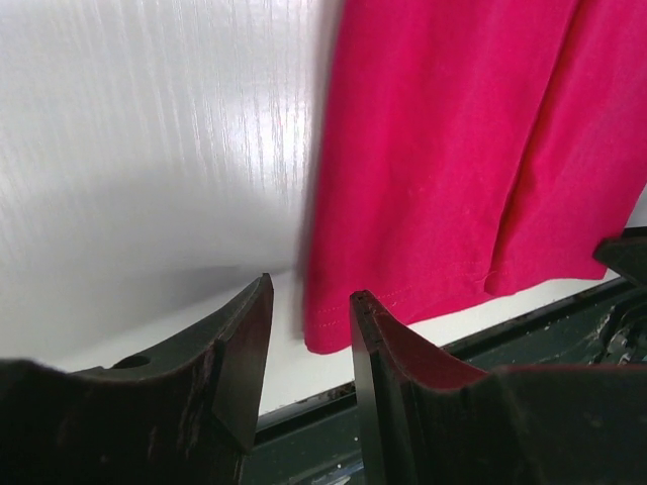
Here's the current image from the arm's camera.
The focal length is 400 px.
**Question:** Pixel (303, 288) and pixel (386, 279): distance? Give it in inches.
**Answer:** 1.5

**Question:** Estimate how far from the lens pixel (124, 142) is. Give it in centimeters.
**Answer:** 11.4

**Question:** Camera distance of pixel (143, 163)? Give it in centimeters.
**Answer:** 11.9

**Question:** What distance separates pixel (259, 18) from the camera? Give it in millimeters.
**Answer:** 114

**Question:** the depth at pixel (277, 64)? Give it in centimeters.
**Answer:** 12.3

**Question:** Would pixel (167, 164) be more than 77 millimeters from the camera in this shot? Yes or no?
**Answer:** yes

